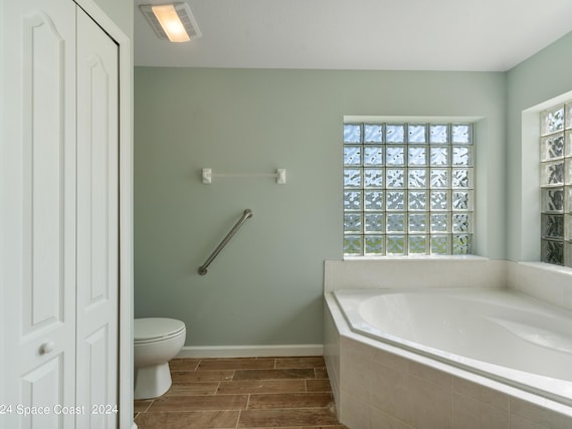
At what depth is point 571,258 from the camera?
2.12m

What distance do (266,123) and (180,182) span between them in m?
0.79

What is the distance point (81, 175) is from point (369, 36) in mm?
1793

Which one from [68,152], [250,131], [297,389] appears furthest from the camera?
[250,131]

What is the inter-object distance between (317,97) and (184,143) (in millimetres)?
1065

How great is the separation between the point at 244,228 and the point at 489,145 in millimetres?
2024

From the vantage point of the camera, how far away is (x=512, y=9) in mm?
1735

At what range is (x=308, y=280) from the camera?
2.51 metres

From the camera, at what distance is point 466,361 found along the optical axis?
135cm

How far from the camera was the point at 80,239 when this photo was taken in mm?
1242

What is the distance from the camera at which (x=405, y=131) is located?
2.68 m

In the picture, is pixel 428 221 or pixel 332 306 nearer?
pixel 332 306

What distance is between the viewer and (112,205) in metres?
1.45

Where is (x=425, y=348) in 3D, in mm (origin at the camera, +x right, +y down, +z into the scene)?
(650, 621, 1482)

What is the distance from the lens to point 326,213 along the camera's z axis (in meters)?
2.49

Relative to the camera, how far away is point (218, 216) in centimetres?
248

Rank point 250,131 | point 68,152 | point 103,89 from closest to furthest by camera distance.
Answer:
point 68,152, point 103,89, point 250,131

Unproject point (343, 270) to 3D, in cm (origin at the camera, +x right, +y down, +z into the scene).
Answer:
(45, 44, 250)

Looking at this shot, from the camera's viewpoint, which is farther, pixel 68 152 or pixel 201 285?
pixel 201 285

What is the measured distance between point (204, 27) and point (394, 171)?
68.6 inches

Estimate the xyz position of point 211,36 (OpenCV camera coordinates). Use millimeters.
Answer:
(-467, -1122, 2063)

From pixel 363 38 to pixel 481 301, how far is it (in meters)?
1.93

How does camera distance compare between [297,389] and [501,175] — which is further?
[501,175]
